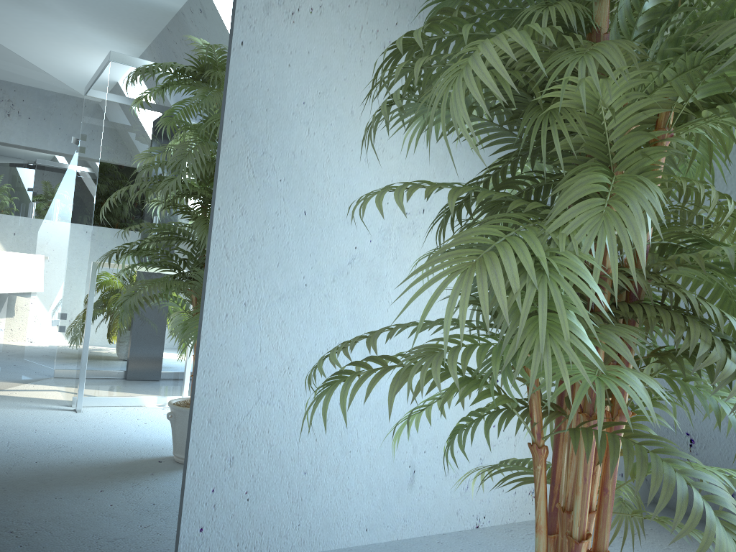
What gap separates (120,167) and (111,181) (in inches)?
1.8

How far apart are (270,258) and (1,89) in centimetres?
82

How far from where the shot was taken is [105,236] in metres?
1.70

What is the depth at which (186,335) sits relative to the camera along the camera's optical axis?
6.00 ft

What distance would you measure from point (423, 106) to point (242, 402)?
1102 millimetres

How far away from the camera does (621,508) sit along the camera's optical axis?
1347mm

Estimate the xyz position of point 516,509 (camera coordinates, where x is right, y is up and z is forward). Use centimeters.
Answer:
(59, -92, 252)

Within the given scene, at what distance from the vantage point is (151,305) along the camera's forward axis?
1.77 meters

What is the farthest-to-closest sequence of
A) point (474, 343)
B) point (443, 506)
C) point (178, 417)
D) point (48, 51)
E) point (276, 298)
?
point (443, 506) → point (276, 298) → point (178, 417) → point (48, 51) → point (474, 343)

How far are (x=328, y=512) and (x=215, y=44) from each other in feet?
4.89

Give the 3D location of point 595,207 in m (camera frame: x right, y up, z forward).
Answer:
(0.31, 0.09, 0.86)

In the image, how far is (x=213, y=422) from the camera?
186 centimetres

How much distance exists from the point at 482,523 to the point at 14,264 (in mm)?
1844

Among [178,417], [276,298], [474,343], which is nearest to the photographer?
[474,343]

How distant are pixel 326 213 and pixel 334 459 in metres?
0.80

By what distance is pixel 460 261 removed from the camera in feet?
2.62

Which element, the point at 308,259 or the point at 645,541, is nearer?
the point at 308,259

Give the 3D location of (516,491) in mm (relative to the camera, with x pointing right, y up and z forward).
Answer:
(587, -851, 2521)

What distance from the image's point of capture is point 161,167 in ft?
5.82

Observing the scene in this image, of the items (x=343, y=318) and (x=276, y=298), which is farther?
(x=343, y=318)

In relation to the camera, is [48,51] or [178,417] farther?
[178,417]

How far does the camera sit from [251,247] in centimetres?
190

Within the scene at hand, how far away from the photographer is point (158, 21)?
1.76 m
